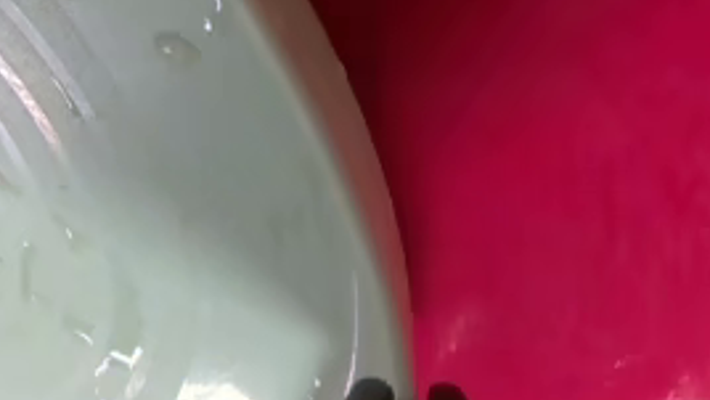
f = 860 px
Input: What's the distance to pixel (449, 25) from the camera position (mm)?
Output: 87 mm
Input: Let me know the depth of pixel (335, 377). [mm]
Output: 113 mm
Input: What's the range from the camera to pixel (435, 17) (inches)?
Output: 3.4 in
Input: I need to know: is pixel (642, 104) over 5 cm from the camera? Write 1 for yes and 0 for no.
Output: 1
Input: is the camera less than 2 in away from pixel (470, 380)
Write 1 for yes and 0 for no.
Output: 0
